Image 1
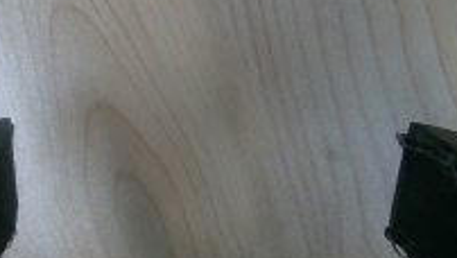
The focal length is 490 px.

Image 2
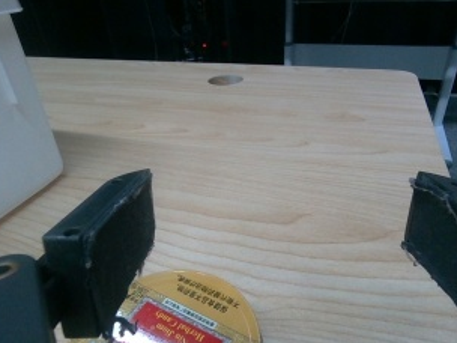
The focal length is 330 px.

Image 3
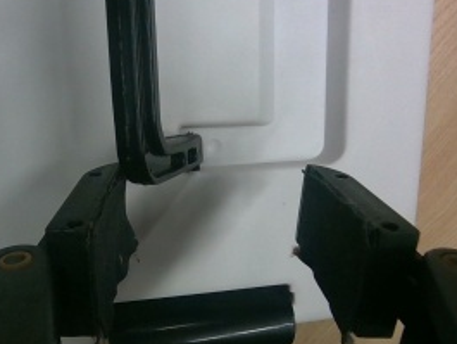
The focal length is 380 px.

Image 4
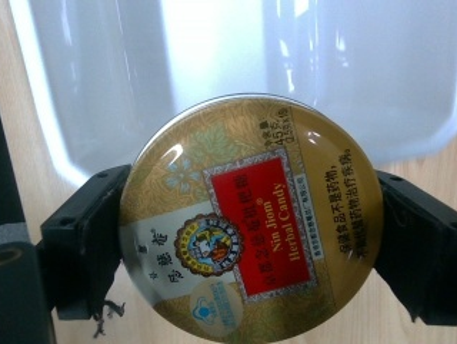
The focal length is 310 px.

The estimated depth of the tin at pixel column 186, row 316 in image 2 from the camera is 12.7 cm.
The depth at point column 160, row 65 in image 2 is 55.9 cm.
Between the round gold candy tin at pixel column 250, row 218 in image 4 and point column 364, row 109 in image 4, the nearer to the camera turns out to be the round gold candy tin at pixel column 250, row 218 in image 4.
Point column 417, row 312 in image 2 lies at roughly 14.5 cm from the camera.
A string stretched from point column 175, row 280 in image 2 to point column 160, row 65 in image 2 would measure 48.3 cm.
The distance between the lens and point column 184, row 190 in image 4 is 7.7 cm.
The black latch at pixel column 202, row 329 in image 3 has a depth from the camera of 13.4 cm.
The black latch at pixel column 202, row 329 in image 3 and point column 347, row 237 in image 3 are 7.5 cm apart.
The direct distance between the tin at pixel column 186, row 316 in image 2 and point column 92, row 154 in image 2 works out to 21.6 cm.
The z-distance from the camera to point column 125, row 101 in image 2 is 41.5 cm.
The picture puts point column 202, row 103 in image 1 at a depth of 14.4 cm.
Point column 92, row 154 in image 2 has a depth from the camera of 30.1 cm.
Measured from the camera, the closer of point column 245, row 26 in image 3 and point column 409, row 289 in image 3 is point column 409, row 289 in image 3.
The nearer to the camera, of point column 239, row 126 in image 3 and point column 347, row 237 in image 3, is point column 347, row 237 in image 3.
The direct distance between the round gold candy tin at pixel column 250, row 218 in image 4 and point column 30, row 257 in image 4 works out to 5.0 cm.
